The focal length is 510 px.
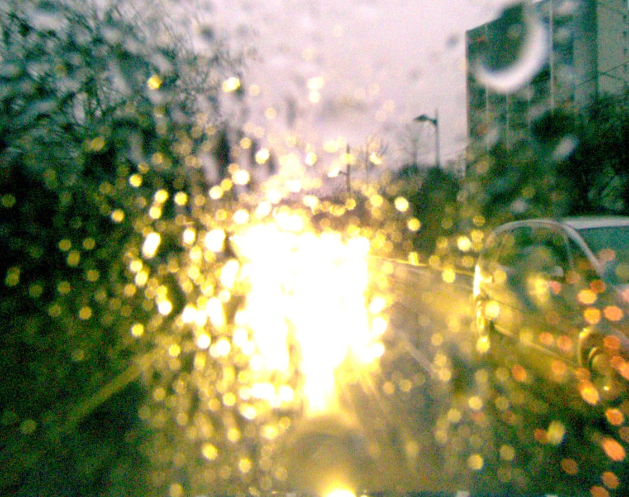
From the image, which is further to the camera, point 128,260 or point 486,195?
point 486,195

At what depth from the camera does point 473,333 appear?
7138mm

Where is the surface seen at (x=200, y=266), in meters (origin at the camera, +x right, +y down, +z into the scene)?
(-4.96, 0.74, 21.77)

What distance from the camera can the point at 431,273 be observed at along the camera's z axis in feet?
61.3

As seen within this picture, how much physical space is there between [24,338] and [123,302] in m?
3.92

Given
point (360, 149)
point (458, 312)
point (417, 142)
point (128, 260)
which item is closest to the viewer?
point (458, 312)

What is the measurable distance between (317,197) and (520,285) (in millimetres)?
49744

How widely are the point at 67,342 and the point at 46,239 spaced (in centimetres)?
873

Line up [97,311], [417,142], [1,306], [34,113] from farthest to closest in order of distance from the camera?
[417,142] → [34,113] → [97,311] → [1,306]

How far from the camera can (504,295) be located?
5.94 meters

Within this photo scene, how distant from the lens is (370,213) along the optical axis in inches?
1399

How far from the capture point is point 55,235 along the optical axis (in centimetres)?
1563

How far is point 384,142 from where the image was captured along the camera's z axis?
33.8 m

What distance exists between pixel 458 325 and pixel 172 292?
8.33 m

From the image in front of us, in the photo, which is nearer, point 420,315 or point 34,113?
point 420,315

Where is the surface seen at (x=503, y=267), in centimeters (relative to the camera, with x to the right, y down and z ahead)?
(220, 21, 605)

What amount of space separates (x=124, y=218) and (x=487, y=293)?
23.3 meters

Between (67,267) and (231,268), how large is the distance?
9796 millimetres

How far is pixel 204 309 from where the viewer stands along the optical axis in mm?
10382

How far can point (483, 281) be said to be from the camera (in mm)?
6546

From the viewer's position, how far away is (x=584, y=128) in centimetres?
2710

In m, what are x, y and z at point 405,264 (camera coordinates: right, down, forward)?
(4.12, 0.73, 23.52)

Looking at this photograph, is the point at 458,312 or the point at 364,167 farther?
the point at 364,167
